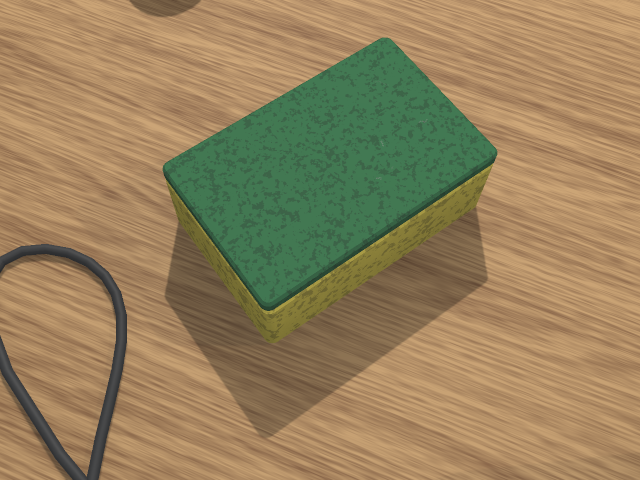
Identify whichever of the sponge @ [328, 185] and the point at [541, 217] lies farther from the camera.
point at [541, 217]

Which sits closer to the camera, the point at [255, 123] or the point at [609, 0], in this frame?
point at [255, 123]

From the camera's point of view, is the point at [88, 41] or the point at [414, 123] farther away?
point at [88, 41]

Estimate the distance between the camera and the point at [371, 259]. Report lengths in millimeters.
282

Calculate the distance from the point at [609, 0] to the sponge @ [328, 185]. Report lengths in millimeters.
185

